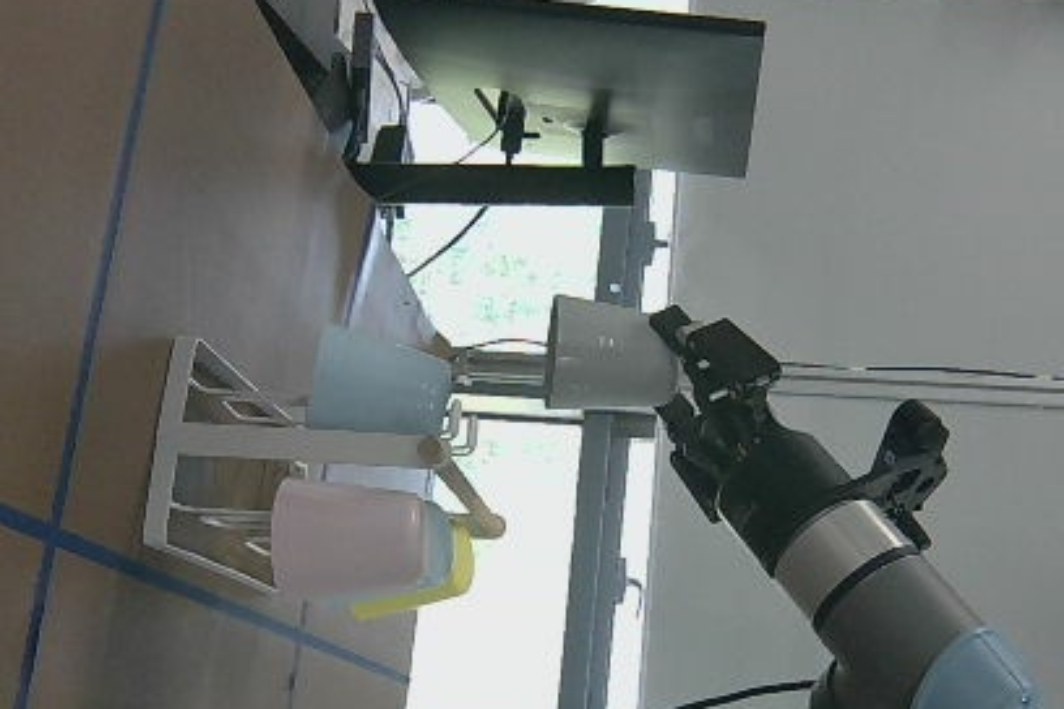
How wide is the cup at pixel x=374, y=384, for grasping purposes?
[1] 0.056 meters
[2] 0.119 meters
1
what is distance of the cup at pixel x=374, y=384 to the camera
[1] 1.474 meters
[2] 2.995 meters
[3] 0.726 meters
3
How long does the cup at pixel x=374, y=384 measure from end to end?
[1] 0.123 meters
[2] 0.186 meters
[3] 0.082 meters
3
